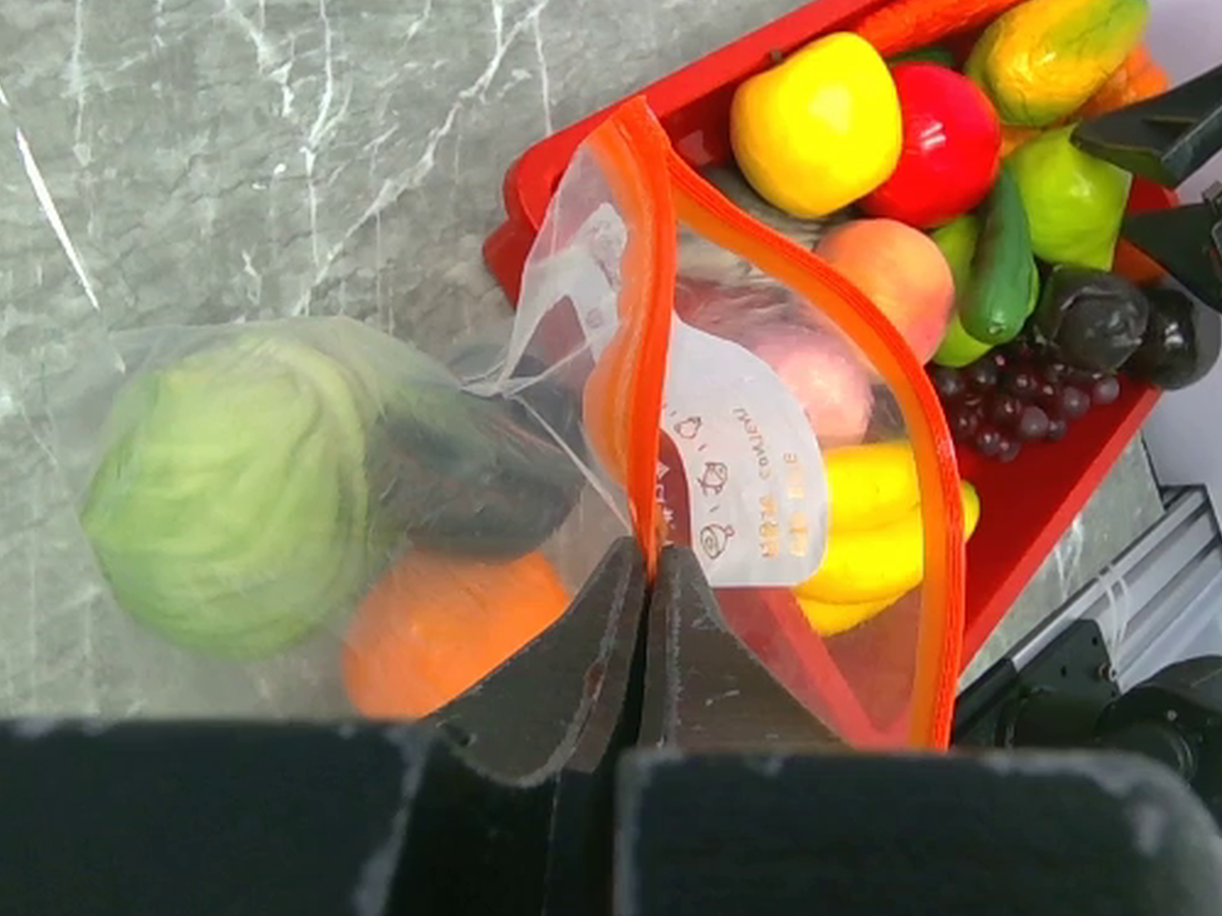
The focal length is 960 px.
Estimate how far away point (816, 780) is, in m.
0.032
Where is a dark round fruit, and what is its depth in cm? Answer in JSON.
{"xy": [1034, 420], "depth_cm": 53.8}
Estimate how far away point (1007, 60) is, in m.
0.489
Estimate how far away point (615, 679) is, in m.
0.092
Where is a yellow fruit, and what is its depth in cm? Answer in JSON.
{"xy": [816, 123], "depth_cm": 40.0}
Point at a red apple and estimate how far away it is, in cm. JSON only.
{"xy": [948, 167], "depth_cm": 46.2}
